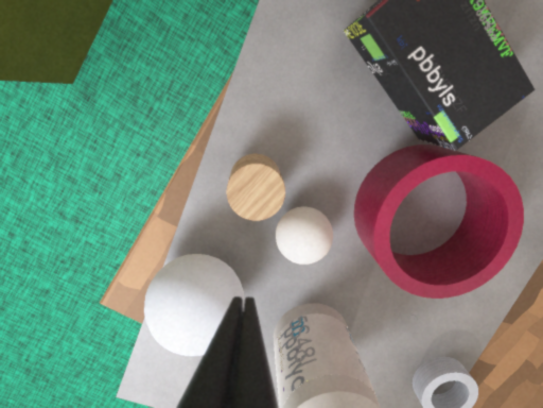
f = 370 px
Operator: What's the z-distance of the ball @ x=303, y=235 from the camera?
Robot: Approximately 9.4 inches.
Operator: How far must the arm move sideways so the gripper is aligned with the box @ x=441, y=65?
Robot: Best guess: 4.1 inches to the right.
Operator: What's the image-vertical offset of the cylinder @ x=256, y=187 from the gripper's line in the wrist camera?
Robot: Move 1.3 inches up.
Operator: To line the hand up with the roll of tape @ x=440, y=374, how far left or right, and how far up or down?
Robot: Adjust 5.9 inches to the right and 5.1 inches down.
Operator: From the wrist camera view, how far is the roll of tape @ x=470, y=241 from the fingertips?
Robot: It's 7.6 inches.
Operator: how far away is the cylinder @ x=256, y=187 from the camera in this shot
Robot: That's 9.0 inches.
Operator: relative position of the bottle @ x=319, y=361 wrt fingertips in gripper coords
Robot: Should be 1.6 inches to the right, 2.9 inches down and 2.5 inches forward.
